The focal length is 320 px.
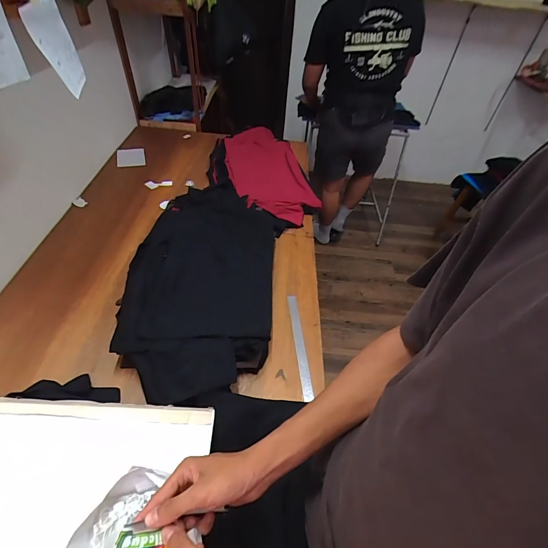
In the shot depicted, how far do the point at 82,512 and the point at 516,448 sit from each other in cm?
56.5

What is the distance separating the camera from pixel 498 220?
0.27 metres

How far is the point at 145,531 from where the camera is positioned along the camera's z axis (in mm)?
343

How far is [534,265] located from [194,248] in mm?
805

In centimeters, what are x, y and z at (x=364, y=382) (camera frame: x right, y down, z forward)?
(12.1, 14.6, 42.7)

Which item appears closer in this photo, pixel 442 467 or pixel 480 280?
pixel 442 467

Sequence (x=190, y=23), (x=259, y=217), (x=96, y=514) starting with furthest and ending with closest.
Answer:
(x=190, y=23)
(x=259, y=217)
(x=96, y=514)

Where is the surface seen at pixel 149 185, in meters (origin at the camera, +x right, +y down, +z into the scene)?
(-0.495, -0.354, 1.271)

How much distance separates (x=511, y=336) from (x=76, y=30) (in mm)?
1544

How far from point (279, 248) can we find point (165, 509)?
0.83 m

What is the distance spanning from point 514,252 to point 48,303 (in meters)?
0.99

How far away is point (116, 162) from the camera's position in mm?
1355

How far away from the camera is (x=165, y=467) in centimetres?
51.1

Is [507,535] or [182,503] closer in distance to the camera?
[507,535]

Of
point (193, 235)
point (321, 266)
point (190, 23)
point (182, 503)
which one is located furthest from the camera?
point (321, 266)

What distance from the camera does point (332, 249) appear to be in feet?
7.57

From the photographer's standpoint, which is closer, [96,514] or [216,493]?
[216,493]

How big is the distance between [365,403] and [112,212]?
1031mm

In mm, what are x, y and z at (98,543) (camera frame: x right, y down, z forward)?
(-232, 356, 421)

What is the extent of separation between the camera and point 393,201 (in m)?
2.72

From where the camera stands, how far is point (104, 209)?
1.10m

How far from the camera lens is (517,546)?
18.0 cm

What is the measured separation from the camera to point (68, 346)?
0.80 meters
